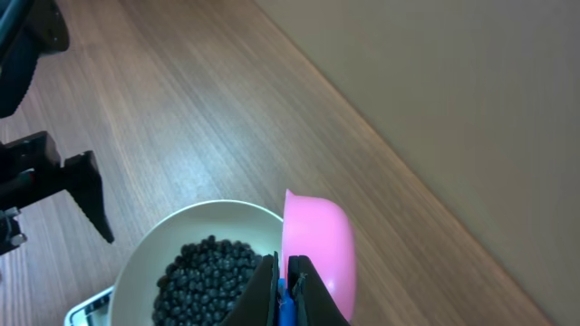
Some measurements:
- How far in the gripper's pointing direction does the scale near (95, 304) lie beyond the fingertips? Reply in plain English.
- Looking down the gripper's axis, the fingertips are behind the scale near (95, 304) by 13.4 cm.
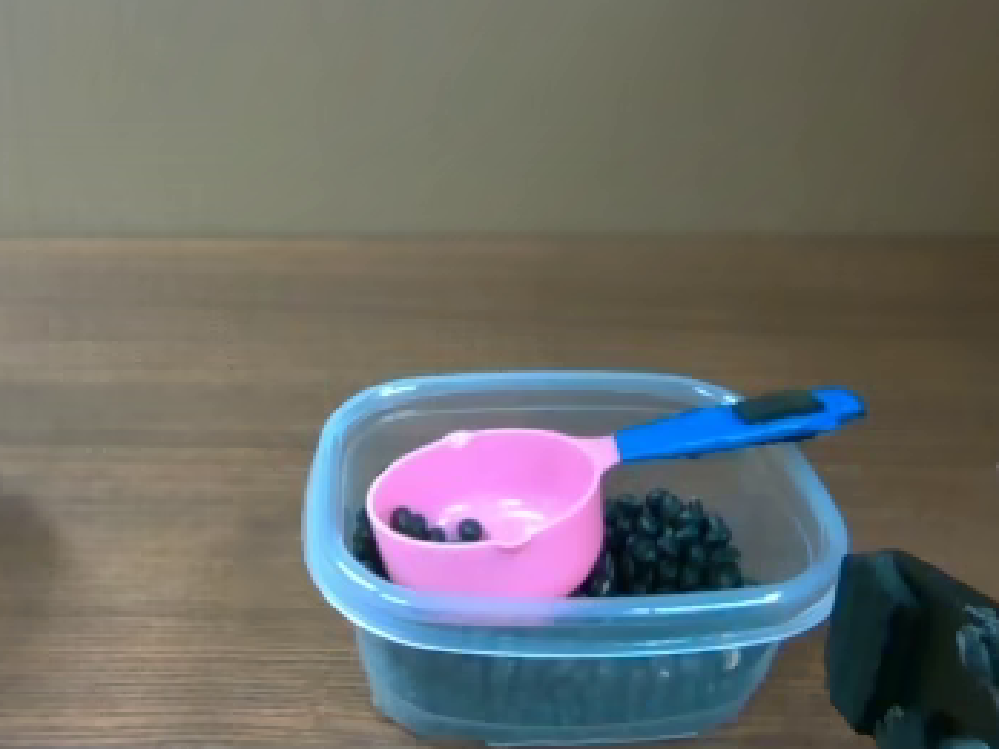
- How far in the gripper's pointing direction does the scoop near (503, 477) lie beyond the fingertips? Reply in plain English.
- Looking down the gripper's axis, the fingertips are behind the scoop near (503, 477) by 18.0 cm.
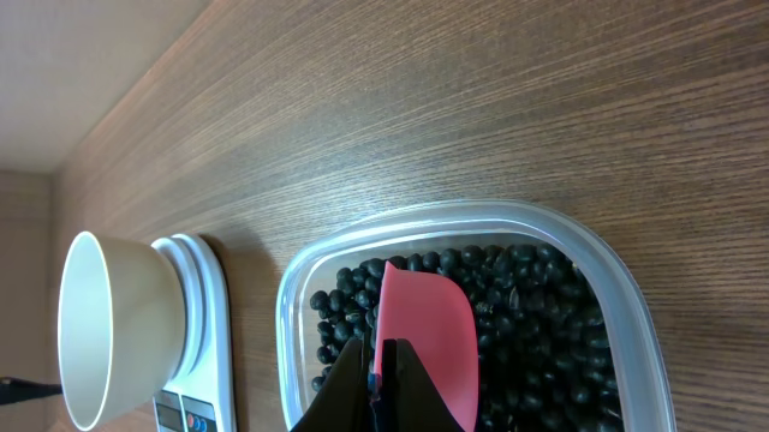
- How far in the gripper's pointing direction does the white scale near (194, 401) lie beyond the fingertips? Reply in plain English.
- Looking down the gripper's axis, the fingertips are behind the white scale near (194, 401) by 18.6 cm.
